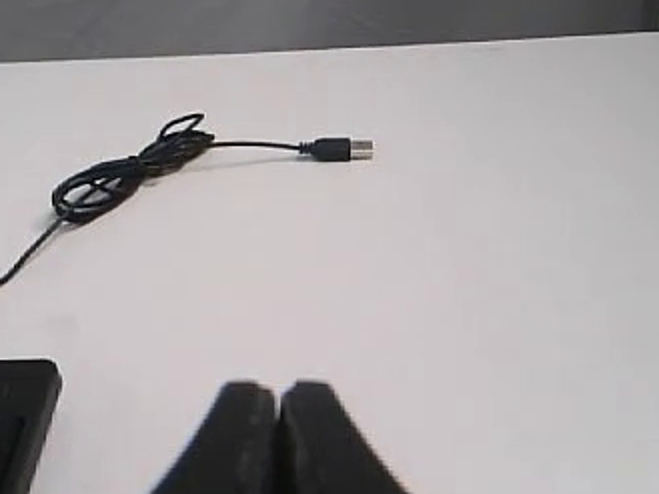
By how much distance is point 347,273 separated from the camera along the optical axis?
46.2 centimetres

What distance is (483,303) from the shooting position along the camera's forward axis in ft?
1.445

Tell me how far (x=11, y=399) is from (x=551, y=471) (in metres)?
0.197

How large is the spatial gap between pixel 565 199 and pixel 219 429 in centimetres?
43.6

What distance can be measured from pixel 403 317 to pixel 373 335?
0.060 feet

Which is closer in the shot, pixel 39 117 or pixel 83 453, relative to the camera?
pixel 83 453

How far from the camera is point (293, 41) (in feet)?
3.842

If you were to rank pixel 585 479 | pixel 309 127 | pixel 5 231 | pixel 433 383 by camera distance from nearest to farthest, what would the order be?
pixel 585 479
pixel 433 383
pixel 5 231
pixel 309 127

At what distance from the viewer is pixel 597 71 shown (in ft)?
2.119

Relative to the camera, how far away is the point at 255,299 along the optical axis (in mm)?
444

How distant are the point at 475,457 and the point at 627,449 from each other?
0.055 meters

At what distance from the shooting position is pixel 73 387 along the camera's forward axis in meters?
0.394

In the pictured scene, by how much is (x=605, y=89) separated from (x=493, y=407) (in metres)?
0.307

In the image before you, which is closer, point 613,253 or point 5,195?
point 613,253

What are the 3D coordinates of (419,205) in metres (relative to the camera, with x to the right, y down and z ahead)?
(0.046, -0.022, 0.512)

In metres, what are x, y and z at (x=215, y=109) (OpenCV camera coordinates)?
(-0.072, -0.087, 0.615)

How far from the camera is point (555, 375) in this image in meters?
0.401

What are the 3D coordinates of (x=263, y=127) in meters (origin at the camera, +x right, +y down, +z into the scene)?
(-0.040, -0.073, 0.592)

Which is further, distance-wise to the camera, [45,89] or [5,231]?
[45,89]

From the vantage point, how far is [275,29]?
45.76 inches

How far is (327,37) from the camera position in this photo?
46.11 inches

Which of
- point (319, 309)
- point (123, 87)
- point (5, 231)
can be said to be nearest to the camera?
point (319, 309)

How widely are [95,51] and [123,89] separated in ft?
1.804
